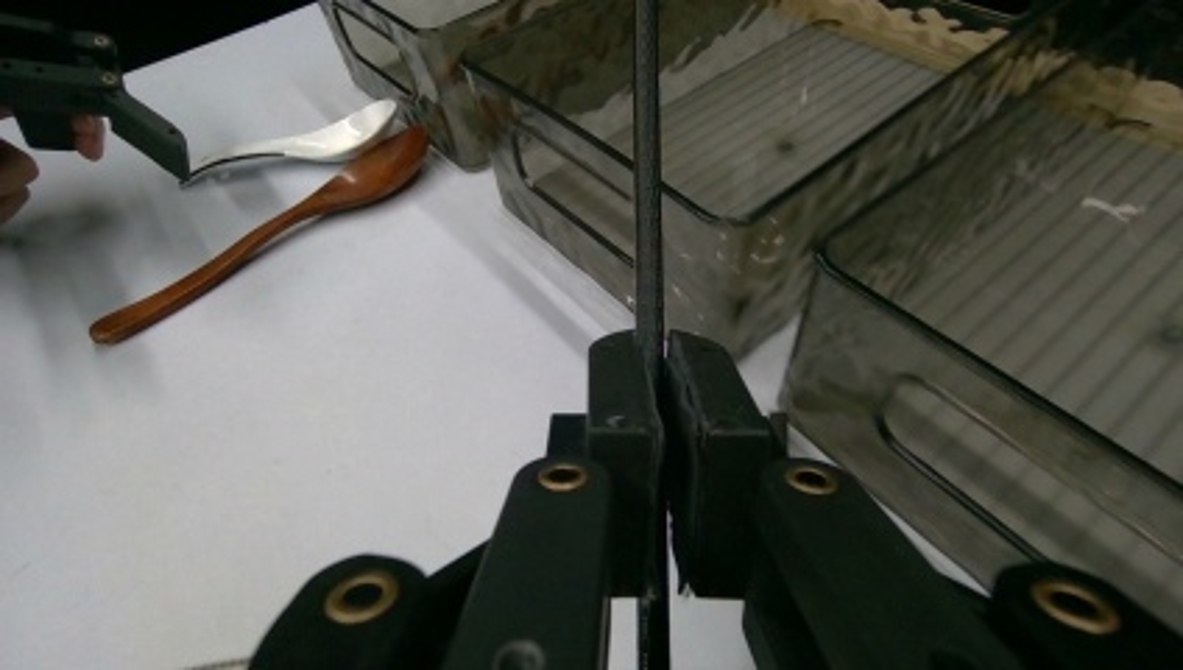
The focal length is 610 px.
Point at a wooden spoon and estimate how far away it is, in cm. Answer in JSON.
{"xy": [383, 168], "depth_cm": 31.3}
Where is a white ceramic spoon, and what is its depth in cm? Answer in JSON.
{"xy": [330, 146], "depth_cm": 33.8}
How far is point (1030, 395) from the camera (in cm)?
12.6
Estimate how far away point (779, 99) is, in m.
0.335
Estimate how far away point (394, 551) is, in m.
0.200
